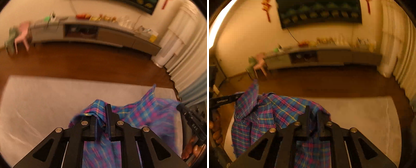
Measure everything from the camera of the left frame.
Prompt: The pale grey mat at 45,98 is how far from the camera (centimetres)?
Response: 32.8 cm.

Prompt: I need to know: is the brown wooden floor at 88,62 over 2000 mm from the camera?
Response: No.

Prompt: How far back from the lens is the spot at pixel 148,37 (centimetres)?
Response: 136.3 cm.

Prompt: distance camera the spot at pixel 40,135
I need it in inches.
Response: 9.3 in.

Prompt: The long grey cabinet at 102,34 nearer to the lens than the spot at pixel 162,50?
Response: Yes.

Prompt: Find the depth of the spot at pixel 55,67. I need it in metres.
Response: 1.013 m.

